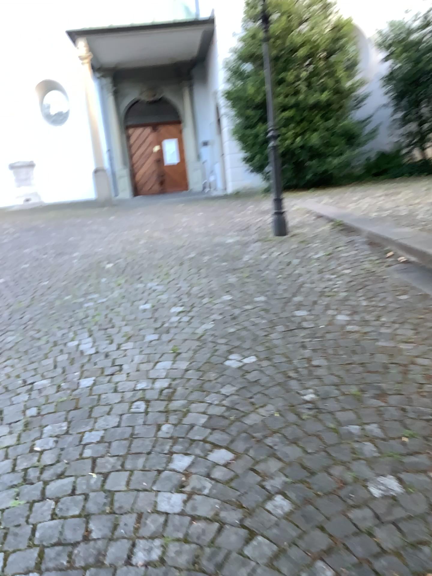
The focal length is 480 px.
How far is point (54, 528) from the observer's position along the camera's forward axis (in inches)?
65.8

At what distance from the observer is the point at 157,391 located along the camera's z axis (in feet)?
8.18

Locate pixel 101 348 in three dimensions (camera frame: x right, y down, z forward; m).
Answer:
(-0.73, 0.43, 3.07)

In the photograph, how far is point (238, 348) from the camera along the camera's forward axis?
2.90 m

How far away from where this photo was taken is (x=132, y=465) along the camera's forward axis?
1.94 metres

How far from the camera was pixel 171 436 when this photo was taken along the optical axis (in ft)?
6.94

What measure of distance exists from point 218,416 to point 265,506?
606 mm

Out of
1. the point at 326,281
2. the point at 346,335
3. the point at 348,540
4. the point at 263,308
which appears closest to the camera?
the point at 348,540

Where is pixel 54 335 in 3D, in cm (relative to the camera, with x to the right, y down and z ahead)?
(-114, 38, 339)

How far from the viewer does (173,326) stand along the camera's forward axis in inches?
130

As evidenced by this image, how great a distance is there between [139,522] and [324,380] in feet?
3.92

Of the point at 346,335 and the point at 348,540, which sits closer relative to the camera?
the point at 348,540

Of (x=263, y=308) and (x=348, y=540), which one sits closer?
(x=348, y=540)

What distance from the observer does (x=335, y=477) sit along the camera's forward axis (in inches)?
70.0

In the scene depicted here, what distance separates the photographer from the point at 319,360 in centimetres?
268

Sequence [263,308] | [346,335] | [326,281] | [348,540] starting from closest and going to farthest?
[348,540], [346,335], [263,308], [326,281]

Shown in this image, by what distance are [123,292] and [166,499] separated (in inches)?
102

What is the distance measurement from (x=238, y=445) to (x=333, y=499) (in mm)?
465

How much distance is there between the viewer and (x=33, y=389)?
266 cm

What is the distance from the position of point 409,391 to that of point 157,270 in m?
2.99

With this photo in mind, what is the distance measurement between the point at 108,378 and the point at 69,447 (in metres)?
0.61

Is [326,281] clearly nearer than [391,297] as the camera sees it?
No

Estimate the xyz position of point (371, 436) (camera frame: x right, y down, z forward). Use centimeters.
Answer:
(65, 64, 198)
